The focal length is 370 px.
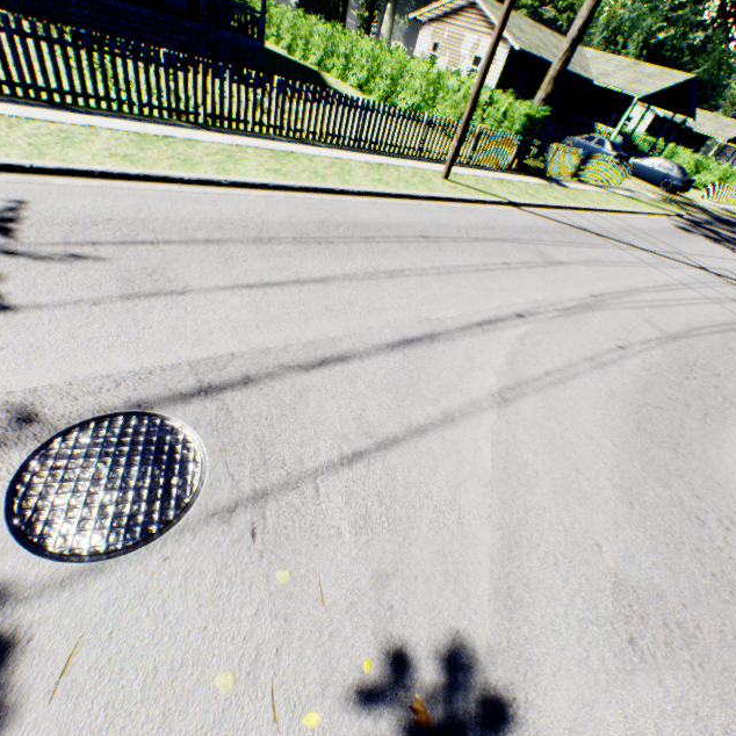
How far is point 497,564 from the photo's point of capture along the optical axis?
2833 millimetres

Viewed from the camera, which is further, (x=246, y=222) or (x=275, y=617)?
(x=246, y=222)

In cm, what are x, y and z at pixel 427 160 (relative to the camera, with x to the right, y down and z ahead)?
(200, -694, 1244)

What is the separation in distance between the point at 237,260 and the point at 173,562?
3.86 meters

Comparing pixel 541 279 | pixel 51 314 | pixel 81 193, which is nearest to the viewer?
pixel 51 314

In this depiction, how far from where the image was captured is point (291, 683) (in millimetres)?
2039

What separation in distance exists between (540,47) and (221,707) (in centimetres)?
3824

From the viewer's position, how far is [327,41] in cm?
2294

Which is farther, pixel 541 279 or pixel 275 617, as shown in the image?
pixel 541 279

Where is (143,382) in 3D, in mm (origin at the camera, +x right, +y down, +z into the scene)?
(-1946, 127, 3222)

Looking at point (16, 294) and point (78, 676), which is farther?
point (16, 294)

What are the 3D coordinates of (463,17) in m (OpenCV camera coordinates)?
(7.17, -26.24, 27.85)

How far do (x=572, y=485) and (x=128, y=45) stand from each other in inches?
786

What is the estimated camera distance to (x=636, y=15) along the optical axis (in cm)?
5994

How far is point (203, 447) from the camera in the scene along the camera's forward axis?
115 inches

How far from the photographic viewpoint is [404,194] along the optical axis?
29.5ft

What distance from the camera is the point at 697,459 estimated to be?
14.6 feet

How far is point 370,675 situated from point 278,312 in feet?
11.5

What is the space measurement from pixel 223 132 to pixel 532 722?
1098 cm

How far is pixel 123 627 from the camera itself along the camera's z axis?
6.65 feet

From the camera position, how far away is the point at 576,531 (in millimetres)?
3244

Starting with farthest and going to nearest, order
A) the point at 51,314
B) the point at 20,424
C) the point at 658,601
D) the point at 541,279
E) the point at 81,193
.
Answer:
the point at 541,279, the point at 81,193, the point at 51,314, the point at 658,601, the point at 20,424

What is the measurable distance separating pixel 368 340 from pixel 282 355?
3.57ft
